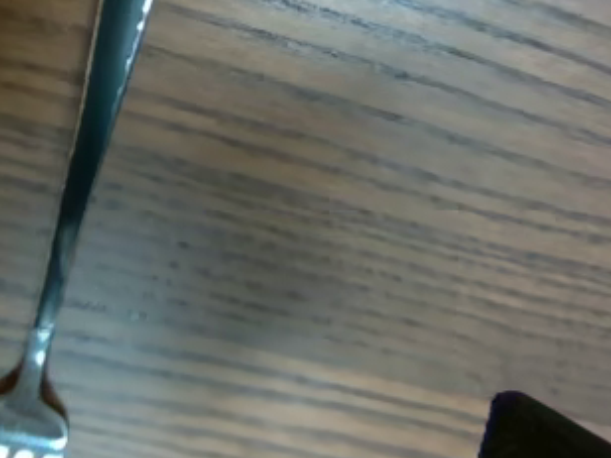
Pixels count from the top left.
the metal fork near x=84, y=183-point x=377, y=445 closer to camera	metal fork near x=84, y=183
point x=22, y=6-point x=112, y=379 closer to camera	point x=22, y=6
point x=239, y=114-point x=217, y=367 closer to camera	point x=239, y=114
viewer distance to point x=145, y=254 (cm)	13.6
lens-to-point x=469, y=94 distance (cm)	13.3
